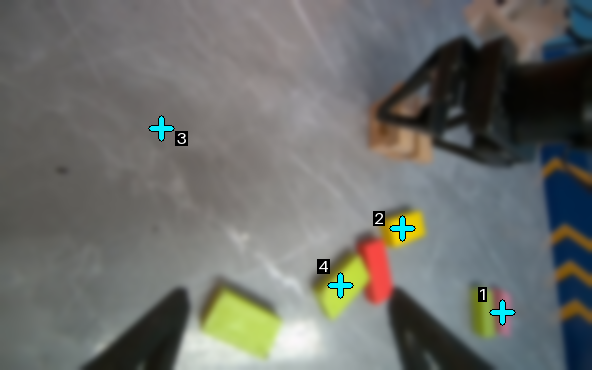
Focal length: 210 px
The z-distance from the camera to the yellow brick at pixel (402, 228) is 10.0 inches.
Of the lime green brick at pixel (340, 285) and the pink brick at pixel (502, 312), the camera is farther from the pink brick.
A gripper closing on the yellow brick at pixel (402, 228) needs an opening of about 1.3 inches.
